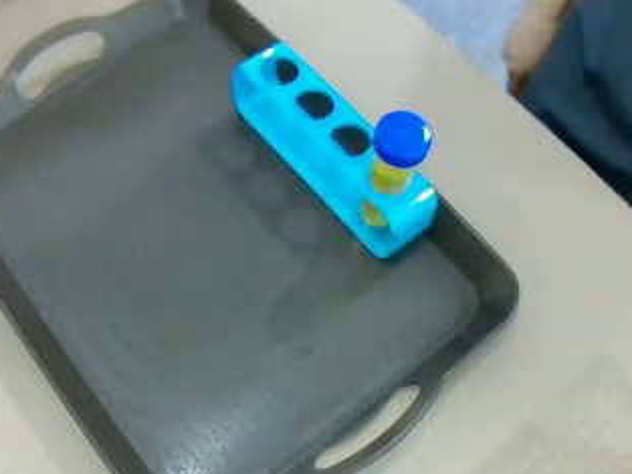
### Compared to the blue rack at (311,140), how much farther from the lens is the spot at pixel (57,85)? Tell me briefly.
The spot at pixel (57,85) sits 84 millimeters further back.

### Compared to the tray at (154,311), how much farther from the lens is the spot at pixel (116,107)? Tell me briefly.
The spot at pixel (116,107) sits 77 millimeters further back.

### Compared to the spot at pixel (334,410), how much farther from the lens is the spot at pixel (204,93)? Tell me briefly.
The spot at pixel (204,93) sits 110 millimeters further back.

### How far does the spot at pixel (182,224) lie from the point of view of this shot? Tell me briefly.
That's 519 millimeters.

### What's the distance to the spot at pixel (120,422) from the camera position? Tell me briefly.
The camera is 454 millimeters from the spot at pixel (120,422).

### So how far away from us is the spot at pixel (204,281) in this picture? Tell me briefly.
500 millimeters, roughly.

